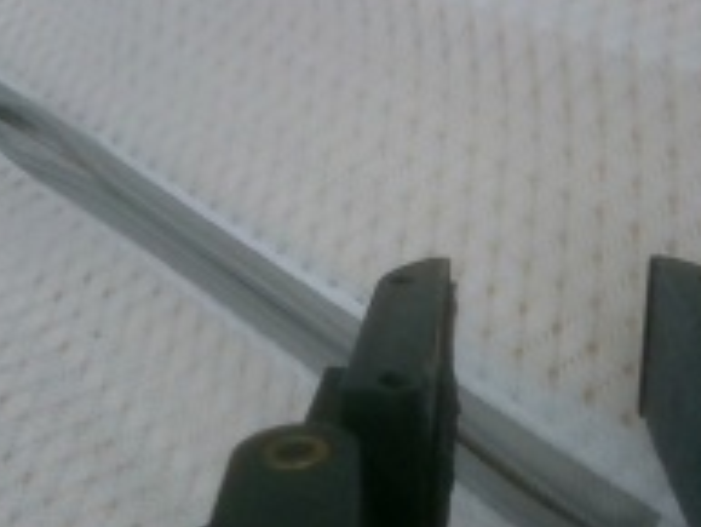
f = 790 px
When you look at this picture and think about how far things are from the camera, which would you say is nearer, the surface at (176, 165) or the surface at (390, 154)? The surface at (390, 154) is in front.
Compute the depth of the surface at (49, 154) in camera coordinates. 21.6cm, roughly.
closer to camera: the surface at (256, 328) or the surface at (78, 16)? The surface at (256, 328) is the nearer one.
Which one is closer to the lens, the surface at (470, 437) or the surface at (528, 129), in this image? The surface at (470, 437) is closer.
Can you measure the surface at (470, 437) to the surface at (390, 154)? Around 6.7cm, point to point.
